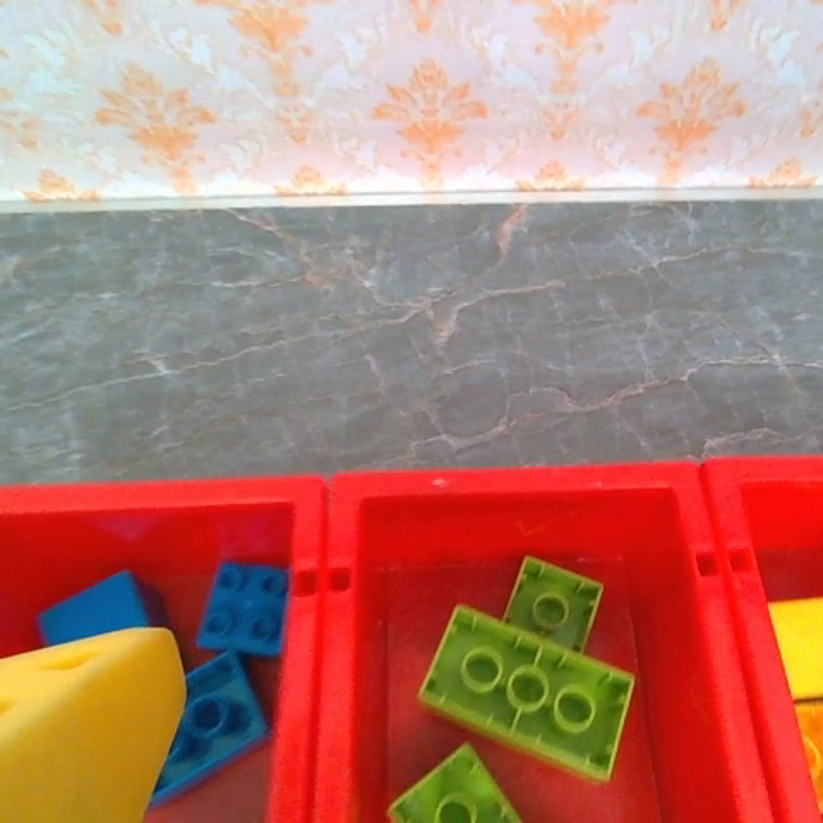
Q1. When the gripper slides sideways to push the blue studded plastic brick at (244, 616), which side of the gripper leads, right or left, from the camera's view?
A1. left

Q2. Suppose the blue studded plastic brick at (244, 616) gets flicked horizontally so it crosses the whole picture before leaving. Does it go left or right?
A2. right

